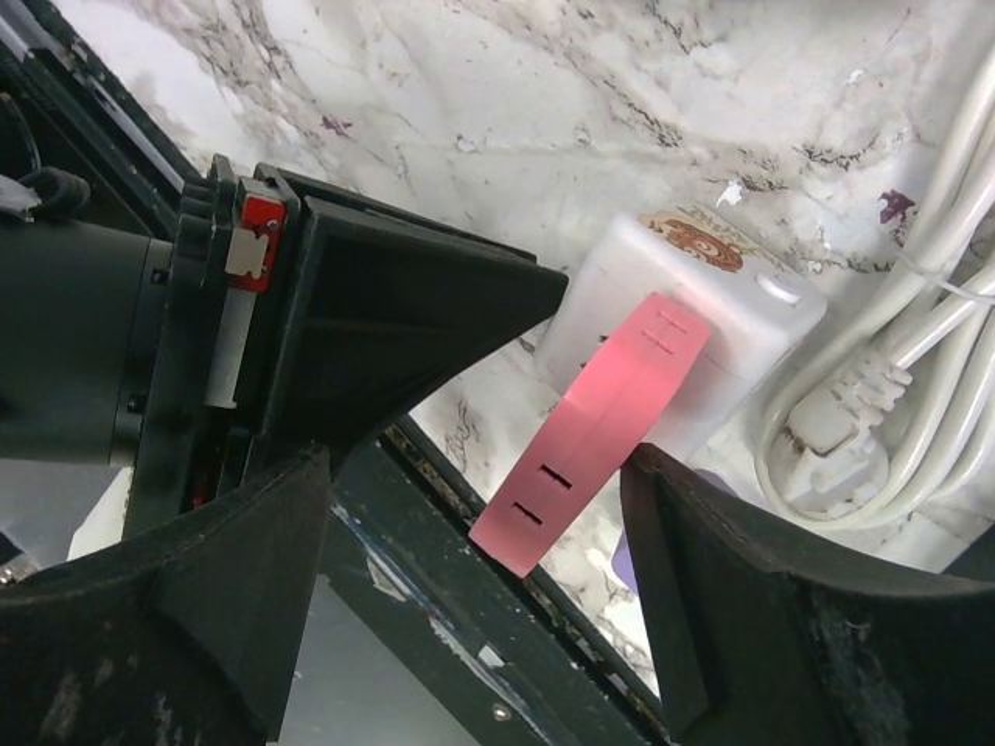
- The white cube socket or the pink socket block, farther from camera? Answer in a sentence.
- Of the white cube socket and the pink socket block, the one with the larger depth is the white cube socket.
- How broad is the pink socket block? No need to be exact. Answer in a sentence.
- Width-wise, the pink socket block comes in at 2 centimeters.
- From end to end, how long is the pink socket block? No need to be exact. Answer in a sentence.
- Tip to tip, the pink socket block measures about 8 centimeters.
